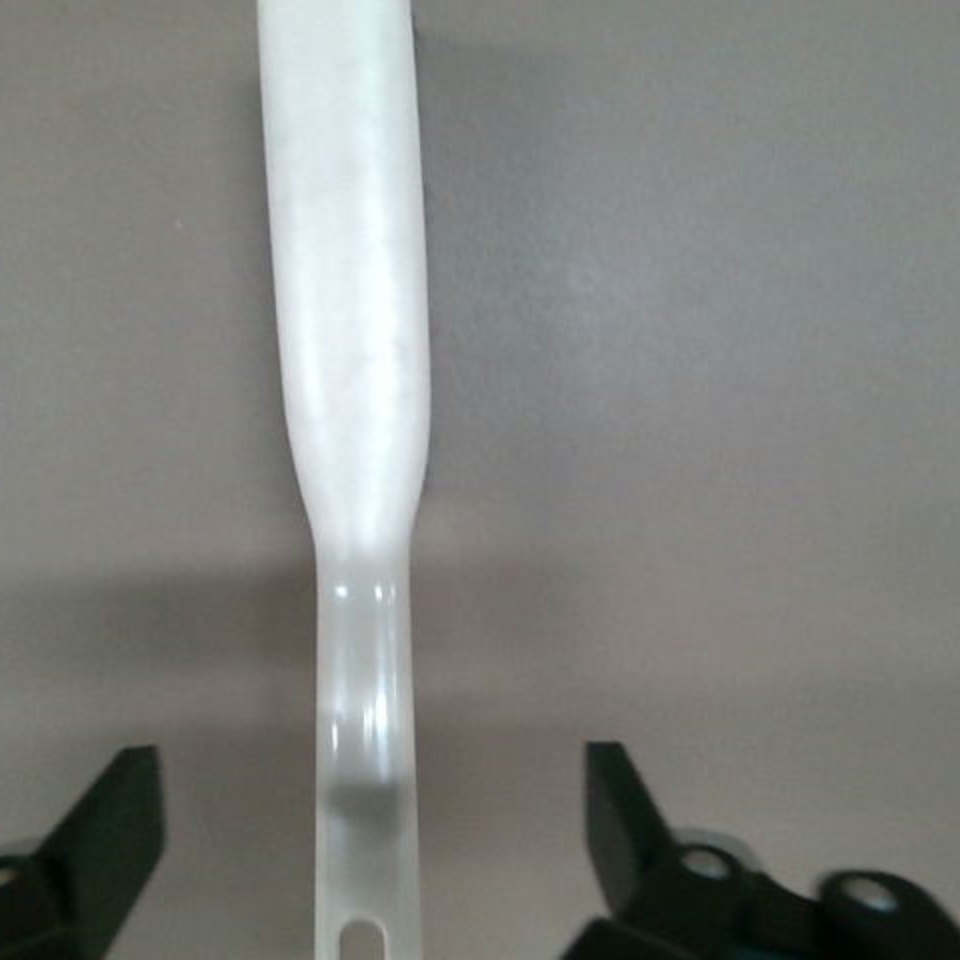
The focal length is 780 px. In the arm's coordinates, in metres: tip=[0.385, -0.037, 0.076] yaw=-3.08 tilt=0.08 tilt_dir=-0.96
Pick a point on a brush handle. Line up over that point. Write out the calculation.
Brush handle: pixel (351, 401)
Spot straight below the gripper: (387, 711)
Gap right in the picture ≈ -0.007 m
Gap up in the picture ≈ 0.079 m
Picture right, in the arm's axes = (cos(yaw), sin(yaw)) = (cos(-3.08), sin(-3.08)) = (-0.998, -0.062)
Picture up, in the arm's axes = (-sin(yaw), cos(yaw)) = (0.062, -0.998)
Move = gap right × picture right + gap up × picture up = -0.007 × (-0.998, -0.062) + 0.079 × (0.062, -0.998) = (0.012, -0.078) m
Target = tip + move = (0.385, -0.037) + (0.012, -0.078) = (0.397, -0.115) m
Distance to move = √(0.012² + (-0.078)²) = 0.079 m
Lined up before the move (within 0.02 m)? 0.079 ≥ 0.02, so no
